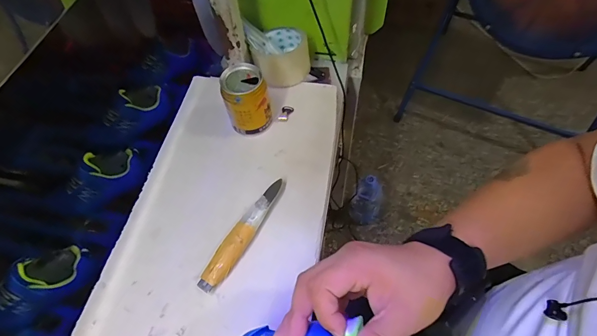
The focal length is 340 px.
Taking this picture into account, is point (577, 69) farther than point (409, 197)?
Yes

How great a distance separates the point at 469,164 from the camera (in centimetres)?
129.1

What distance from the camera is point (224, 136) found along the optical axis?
52.4cm

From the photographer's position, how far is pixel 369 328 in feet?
0.795

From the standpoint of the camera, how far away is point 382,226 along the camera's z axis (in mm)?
1187

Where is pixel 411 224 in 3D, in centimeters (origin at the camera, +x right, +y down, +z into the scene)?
(39.8, 19.7, 119.6)

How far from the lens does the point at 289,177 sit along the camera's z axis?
48.0 cm

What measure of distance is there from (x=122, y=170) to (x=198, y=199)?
151 millimetres

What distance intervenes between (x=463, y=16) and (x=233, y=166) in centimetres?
156.1

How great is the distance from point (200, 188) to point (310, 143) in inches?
6.81

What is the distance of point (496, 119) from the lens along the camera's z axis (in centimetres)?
139.2

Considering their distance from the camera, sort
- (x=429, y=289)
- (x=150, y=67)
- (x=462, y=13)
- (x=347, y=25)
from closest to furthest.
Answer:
(x=429, y=289), (x=347, y=25), (x=150, y=67), (x=462, y=13)

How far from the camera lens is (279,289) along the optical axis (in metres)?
0.413

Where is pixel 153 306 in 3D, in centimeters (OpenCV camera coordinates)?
(-17.0, 16.2, 40.0)

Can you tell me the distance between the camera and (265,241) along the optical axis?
1.448 feet

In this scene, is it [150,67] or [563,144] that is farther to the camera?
[150,67]

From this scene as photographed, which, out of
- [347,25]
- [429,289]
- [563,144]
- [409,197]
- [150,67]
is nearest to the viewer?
[429,289]

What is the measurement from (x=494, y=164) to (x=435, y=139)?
0.228 metres

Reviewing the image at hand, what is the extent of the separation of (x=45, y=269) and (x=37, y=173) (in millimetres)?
230

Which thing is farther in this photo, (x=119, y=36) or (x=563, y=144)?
(x=119, y=36)

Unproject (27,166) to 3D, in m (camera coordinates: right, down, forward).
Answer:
(-0.471, -0.003, 0.591)

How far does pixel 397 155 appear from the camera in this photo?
4.425 ft

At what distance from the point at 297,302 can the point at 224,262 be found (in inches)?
6.44
